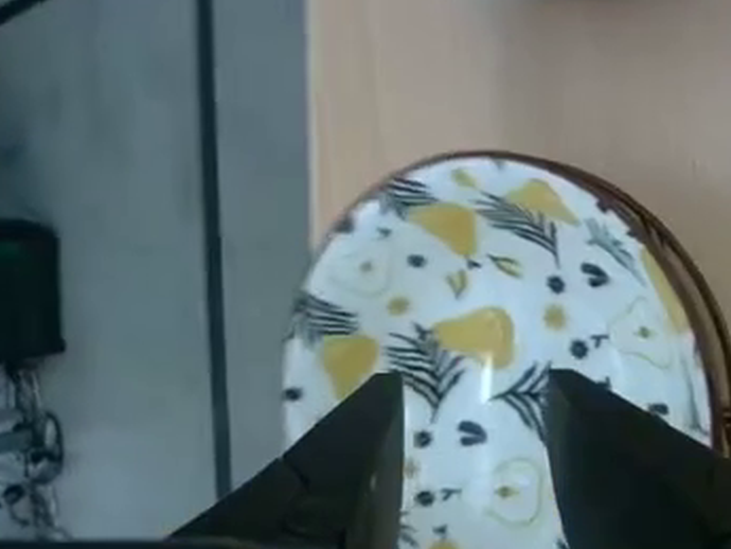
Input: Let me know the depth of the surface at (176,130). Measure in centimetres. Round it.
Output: I'd say 211 cm.
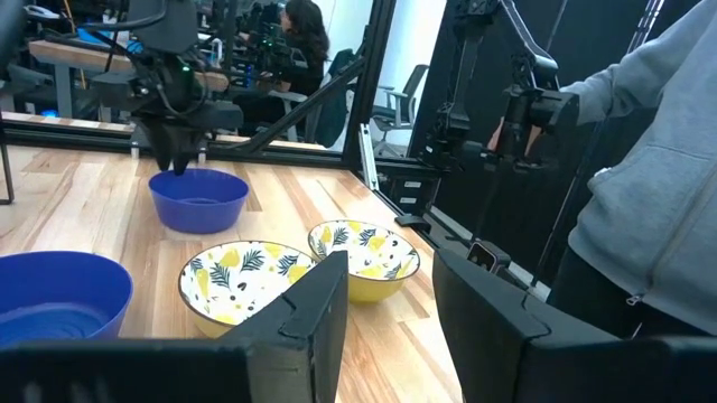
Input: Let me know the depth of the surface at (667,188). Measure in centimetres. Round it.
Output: I'd say 53 cm.
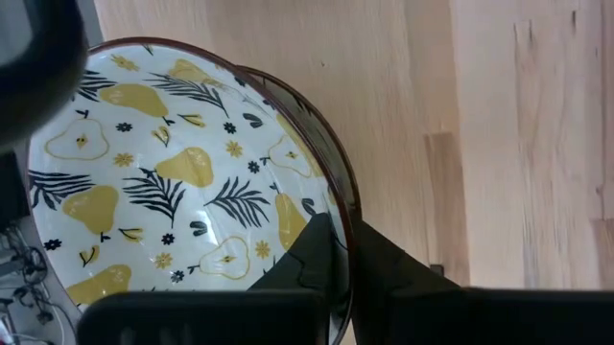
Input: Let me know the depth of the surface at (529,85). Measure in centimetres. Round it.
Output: I'd say 25 cm.
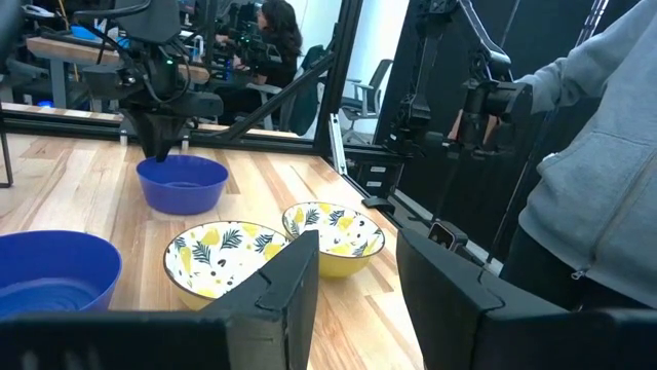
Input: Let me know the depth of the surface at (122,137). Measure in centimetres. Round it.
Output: I'd say 63 cm.
